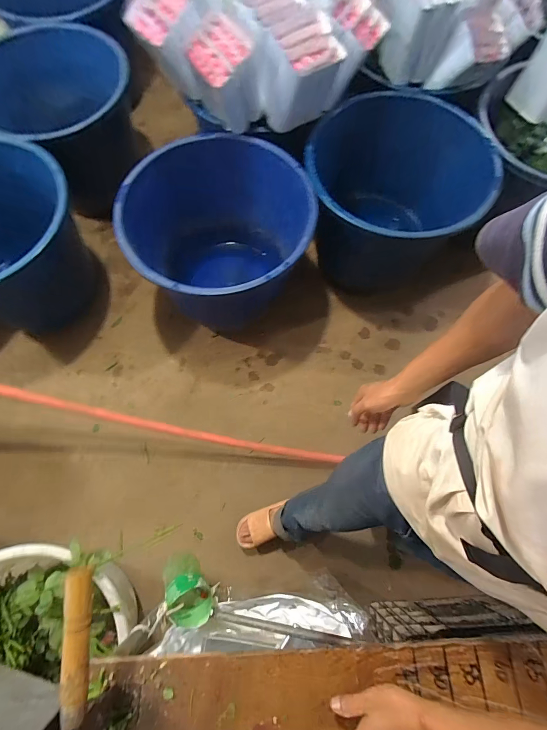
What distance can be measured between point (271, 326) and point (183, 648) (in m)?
1.183

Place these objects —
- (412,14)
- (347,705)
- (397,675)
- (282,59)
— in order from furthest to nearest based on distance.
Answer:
(412,14)
(282,59)
(397,675)
(347,705)

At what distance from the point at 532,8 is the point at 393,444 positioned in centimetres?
156.7

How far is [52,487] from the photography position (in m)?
1.205

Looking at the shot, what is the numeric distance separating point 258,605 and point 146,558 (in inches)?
19.05

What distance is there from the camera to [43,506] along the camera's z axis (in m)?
1.179

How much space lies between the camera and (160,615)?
0.661 metres

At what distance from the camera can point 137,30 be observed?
42.26 inches

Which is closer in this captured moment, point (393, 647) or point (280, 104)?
point (393, 647)

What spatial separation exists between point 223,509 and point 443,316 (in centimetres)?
119.7

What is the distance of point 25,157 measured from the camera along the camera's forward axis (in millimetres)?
1201

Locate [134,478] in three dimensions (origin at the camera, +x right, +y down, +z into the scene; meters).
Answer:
(-0.565, 0.467, 1.237)

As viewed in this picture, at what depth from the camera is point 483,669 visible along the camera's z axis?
0.465 meters

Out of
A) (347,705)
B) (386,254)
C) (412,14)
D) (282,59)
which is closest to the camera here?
(347,705)

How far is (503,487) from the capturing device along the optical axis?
0.320 meters

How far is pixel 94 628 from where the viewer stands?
81.4cm

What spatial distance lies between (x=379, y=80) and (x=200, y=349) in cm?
112.7

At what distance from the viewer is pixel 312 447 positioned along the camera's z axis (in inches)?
50.20

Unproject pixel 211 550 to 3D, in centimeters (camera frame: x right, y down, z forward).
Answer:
(-23.4, 69.4, 111.6)

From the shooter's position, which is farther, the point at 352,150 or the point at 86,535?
the point at 352,150

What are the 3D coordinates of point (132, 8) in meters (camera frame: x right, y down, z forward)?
(-0.422, -1.035, 1.066)

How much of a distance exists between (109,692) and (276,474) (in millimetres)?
851

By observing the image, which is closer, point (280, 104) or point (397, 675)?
point (397, 675)
